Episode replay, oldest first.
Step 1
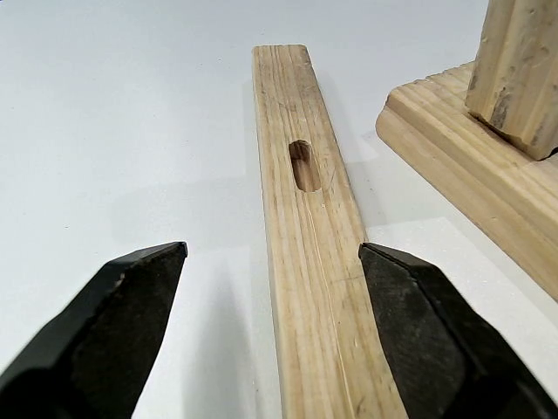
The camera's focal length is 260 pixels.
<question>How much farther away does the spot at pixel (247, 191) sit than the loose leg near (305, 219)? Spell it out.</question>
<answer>Four centimetres</answer>
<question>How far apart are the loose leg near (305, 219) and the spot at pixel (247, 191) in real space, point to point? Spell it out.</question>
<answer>Five centimetres</answer>
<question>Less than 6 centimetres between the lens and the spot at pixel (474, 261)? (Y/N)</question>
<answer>N</answer>
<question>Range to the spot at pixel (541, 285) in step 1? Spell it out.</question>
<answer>Twelve centimetres</answer>
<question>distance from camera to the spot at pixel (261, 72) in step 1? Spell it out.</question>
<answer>Seventeen centimetres</answer>
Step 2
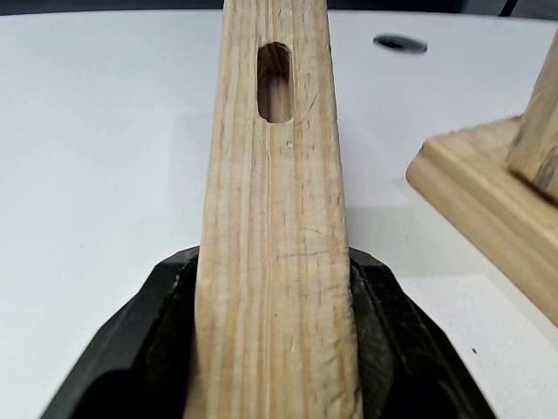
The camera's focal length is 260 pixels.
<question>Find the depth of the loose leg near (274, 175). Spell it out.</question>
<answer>Eight centimetres</answer>
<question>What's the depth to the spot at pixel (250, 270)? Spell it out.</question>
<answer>Seven centimetres</answer>
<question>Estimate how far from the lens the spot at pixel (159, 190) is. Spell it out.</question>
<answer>Fifteen centimetres</answer>
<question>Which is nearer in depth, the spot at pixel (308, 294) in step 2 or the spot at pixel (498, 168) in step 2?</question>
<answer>The spot at pixel (308, 294) in step 2</answer>
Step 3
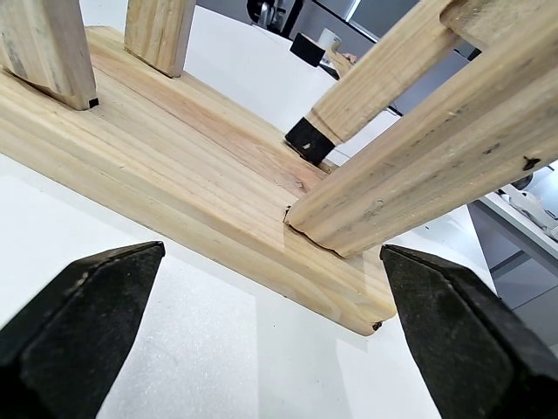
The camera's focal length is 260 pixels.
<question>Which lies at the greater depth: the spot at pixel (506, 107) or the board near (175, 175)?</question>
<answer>The board near (175, 175)</answer>
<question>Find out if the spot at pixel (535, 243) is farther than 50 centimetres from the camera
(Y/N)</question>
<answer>Y</answer>
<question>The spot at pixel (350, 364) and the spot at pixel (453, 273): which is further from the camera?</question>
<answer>The spot at pixel (350, 364)</answer>
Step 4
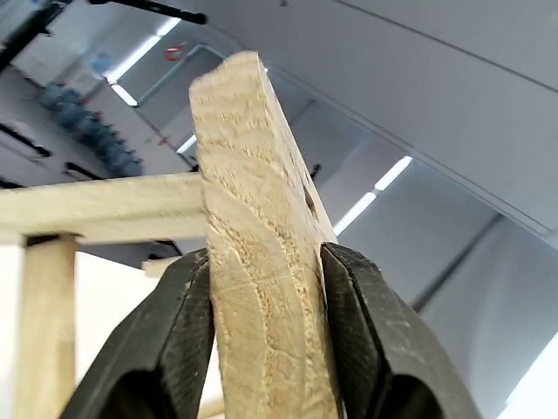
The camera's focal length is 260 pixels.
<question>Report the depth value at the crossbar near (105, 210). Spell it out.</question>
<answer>Fourteen centimetres</answer>
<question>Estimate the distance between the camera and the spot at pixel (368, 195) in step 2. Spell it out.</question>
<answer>Fifteen centimetres</answer>
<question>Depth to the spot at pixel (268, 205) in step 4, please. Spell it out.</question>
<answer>Eight centimetres</answer>
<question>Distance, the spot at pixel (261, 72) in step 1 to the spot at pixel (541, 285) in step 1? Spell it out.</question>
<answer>Nineteen centimetres</answer>
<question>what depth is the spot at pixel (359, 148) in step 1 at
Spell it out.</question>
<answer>Seventeen centimetres</answer>
